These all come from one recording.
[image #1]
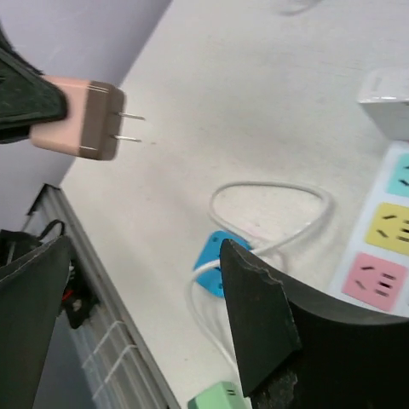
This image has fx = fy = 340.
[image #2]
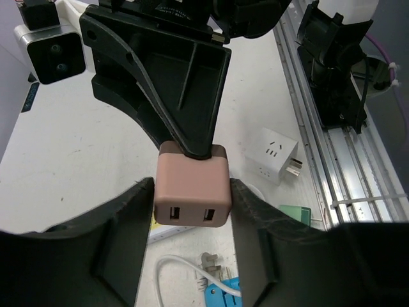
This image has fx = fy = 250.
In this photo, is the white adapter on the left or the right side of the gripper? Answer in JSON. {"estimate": "right"}
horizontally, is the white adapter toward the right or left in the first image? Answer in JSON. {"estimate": "right"}
